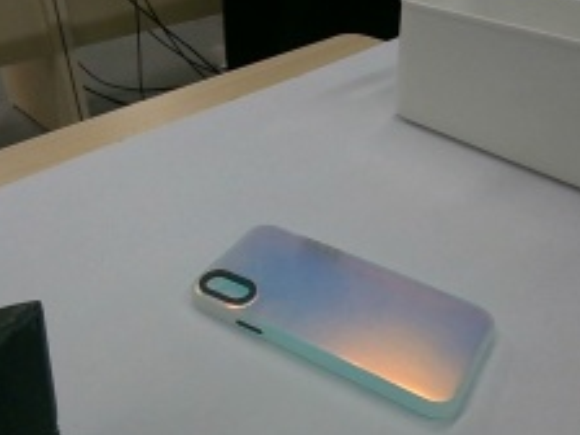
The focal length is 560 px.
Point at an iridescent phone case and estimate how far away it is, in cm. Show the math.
Location: (371, 324)
Opposite edges: (223, 253), (474, 372)
Apparent size = √((474 − 223)² + (372 − 253)²) = 278 px
Physical size ≈ 14.8 cm
Depth = focal length × physical size / apparent size = 560 × 14.8 / 278 = 29.8 cm
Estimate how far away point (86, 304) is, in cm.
30.1
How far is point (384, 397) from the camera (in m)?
0.256
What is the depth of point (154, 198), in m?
0.382
